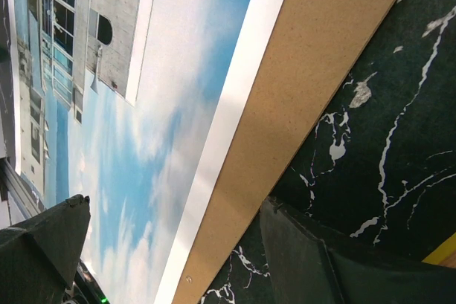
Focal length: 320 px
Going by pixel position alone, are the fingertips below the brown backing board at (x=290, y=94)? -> Yes.
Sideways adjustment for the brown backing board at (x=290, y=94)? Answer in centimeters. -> 4.8 cm right, more or less.
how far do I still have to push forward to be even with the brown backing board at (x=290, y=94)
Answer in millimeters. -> Around 20 mm forward.
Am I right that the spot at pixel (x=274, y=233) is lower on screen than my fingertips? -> Yes.
